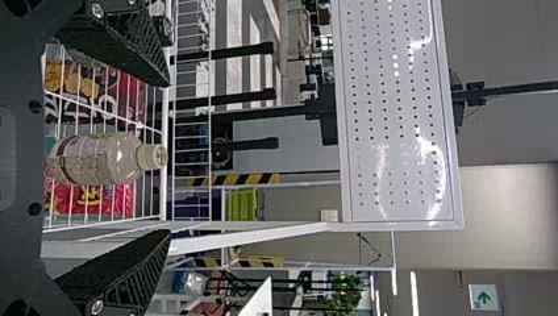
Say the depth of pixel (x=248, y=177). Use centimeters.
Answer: Approximately 223.6 centimeters.
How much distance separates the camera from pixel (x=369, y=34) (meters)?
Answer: 0.518 meters or so.
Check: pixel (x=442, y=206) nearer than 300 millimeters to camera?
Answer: No
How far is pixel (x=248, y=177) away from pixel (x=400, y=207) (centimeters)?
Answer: Close to 183.2 centimeters.
